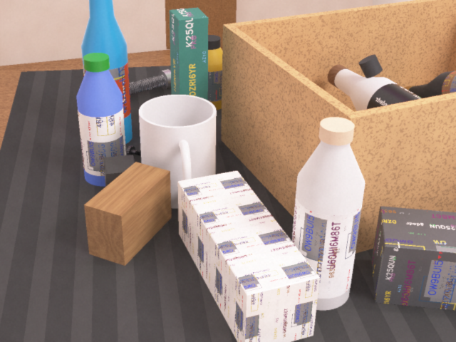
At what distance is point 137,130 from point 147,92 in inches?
5.43

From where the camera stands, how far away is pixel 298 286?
595mm

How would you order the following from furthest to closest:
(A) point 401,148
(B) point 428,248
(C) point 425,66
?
1. (C) point 425,66
2. (A) point 401,148
3. (B) point 428,248

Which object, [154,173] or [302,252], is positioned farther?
[154,173]

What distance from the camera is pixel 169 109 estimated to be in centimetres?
84.3

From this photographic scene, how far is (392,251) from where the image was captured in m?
0.643

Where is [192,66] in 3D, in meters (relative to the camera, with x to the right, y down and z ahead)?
(-0.046, -0.132, 0.859)

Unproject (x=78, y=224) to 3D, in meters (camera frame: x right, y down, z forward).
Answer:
(-0.172, 0.062, 0.782)

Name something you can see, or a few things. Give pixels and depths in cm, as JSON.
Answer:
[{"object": "mug", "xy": [179, 140], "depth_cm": 76.9}, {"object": "cap", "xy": [370, 66], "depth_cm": 86.4}]

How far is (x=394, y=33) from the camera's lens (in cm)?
99.5

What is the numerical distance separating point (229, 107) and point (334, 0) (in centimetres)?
331.1

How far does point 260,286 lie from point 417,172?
244mm

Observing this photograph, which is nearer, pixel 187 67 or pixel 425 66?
pixel 187 67

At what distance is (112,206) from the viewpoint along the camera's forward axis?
70.2 centimetres

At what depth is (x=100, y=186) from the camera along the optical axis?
2.806 feet

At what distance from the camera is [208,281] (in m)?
0.685

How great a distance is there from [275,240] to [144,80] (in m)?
0.522

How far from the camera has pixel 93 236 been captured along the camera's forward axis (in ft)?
2.360
